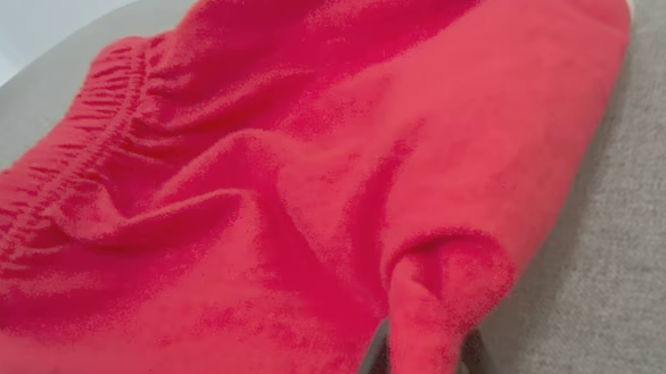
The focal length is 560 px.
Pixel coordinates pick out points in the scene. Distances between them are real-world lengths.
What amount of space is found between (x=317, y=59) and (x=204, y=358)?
8.9 centimetres

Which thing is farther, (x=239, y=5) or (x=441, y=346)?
(x=239, y=5)

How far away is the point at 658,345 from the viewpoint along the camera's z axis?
0.094 metres

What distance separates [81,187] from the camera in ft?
0.548

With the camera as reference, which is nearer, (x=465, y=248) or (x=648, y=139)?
(x=465, y=248)

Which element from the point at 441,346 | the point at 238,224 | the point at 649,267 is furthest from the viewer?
the point at 238,224

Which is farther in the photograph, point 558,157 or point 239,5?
point 239,5

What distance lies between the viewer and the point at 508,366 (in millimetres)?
107

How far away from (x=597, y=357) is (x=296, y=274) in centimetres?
7.3

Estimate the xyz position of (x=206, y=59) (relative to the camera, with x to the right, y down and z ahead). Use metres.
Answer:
(-0.034, -0.034, 0.176)

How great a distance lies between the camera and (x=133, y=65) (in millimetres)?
184

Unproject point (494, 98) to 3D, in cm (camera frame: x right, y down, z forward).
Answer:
(3.4, -1.9, 12.1)

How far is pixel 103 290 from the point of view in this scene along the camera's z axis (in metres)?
0.157

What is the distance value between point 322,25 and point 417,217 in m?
0.084

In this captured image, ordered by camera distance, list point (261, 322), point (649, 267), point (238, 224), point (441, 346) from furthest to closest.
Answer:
1. point (238, 224)
2. point (261, 322)
3. point (649, 267)
4. point (441, 346)

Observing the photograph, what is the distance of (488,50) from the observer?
0.135 m

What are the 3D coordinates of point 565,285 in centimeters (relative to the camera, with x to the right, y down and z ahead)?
(5.0, 2.0, 11.4)

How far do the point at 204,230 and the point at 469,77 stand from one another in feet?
0.261

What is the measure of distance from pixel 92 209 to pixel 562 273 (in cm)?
12.4

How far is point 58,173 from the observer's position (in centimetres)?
17.1

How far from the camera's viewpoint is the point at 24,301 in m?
0.157

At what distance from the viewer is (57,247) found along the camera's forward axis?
16.2 cm

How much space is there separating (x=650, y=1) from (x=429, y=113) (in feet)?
0.366
